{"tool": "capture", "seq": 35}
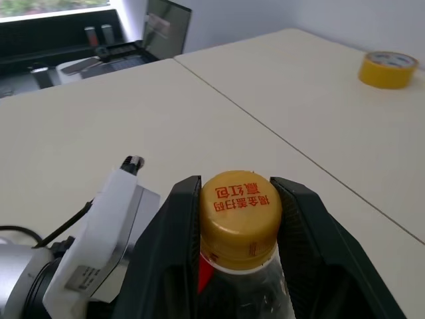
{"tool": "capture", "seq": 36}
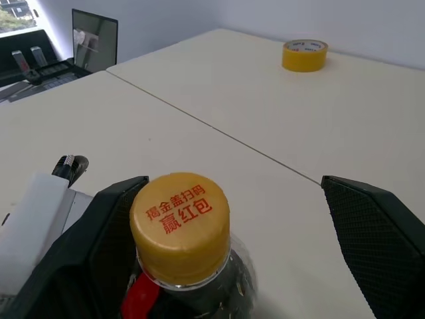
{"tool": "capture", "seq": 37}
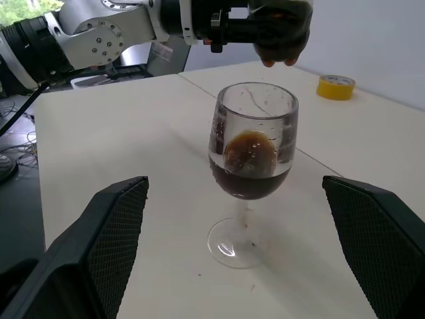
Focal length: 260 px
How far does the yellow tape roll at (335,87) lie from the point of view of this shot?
62.2 cm
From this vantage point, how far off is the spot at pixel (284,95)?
20.5 cm
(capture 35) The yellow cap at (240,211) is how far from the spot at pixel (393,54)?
55.7 cm
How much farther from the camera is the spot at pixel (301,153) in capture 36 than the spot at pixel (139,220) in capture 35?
20.8 cm
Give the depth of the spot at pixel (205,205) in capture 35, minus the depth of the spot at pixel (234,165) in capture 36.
-23.0 cm
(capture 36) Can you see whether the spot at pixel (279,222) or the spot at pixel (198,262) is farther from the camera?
The spot at pixel (279,222)
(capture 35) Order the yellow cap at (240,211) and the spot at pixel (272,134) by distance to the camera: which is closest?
The yellow cap at (240,211)
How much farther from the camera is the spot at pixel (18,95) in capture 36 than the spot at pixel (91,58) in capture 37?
52.7 cm
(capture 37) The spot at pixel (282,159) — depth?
18.8 cm
